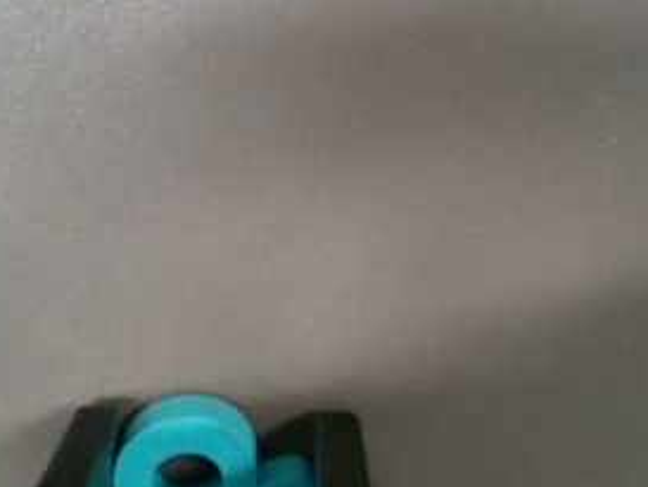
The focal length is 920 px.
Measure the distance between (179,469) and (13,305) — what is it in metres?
0.04

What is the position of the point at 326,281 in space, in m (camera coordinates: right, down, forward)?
(0.000, 0.006, 0.153)

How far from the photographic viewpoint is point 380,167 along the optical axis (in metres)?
0.15

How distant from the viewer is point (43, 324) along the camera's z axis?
0.16 meters

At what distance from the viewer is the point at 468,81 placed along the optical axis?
0.473ft

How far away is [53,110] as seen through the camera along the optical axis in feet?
0.48

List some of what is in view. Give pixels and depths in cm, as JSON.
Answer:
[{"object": "teal letter", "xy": [198, 476], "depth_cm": 15.9}]

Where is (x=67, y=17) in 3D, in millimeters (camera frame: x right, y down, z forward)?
(-41, -36, 143)

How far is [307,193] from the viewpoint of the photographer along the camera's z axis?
149 millimetres

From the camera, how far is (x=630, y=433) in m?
0.16

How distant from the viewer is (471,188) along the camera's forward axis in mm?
149

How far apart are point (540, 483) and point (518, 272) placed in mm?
37

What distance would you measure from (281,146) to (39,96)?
0.132 ft

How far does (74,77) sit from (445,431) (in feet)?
0.28

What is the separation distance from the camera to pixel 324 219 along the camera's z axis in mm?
151
